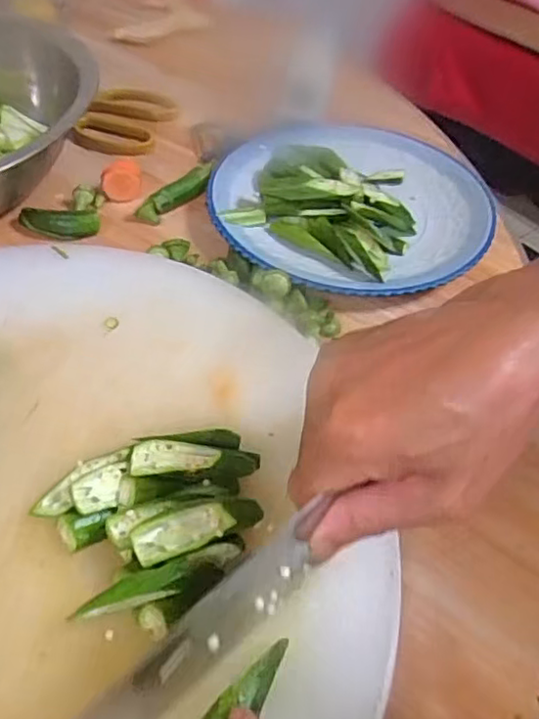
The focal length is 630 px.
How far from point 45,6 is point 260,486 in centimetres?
63.9

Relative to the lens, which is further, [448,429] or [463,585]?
[463,585]

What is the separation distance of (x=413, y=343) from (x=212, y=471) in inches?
5.30

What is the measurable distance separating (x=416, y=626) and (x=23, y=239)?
40.8cm

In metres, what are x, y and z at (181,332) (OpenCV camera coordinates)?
(-0.060, -0.019, 0.428)

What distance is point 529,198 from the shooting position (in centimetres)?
166.5

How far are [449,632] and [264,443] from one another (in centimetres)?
13.7

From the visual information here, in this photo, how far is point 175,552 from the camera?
31.2 centimetres

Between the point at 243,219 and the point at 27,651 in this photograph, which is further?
the point at 243,219

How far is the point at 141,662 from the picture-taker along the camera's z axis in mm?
299

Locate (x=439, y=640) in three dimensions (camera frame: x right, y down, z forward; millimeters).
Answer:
(88, 145, 351)

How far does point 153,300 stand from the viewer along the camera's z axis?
1.445 ft

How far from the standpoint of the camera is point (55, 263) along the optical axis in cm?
45.3

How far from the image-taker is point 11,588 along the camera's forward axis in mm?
316

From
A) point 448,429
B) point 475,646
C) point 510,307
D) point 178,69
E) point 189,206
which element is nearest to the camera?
point 448,429

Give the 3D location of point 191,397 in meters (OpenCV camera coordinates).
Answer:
(-0.049, 0.023, 0.393)

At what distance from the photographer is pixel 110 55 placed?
0.762m

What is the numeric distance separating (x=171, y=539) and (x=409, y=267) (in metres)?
0.296

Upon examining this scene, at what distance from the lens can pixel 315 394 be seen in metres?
0.266

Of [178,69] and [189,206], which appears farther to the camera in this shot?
[178,69]

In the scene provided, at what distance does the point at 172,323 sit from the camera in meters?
0.431

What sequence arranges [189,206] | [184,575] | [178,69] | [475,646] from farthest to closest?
[178,69]
[189,206]
[475,646]
[184,575]

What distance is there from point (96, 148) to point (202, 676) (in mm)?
485
